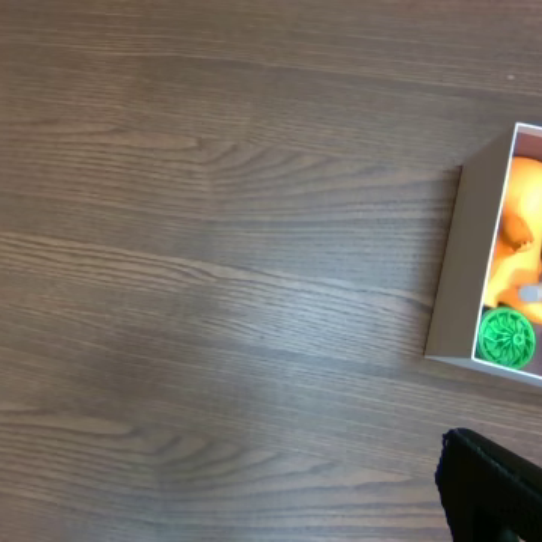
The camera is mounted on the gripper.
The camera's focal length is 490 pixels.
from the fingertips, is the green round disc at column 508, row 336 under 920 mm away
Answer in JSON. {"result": true}
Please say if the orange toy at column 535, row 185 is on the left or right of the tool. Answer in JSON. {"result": "right"}
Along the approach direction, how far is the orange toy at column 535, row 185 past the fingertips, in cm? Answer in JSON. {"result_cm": 32.1}
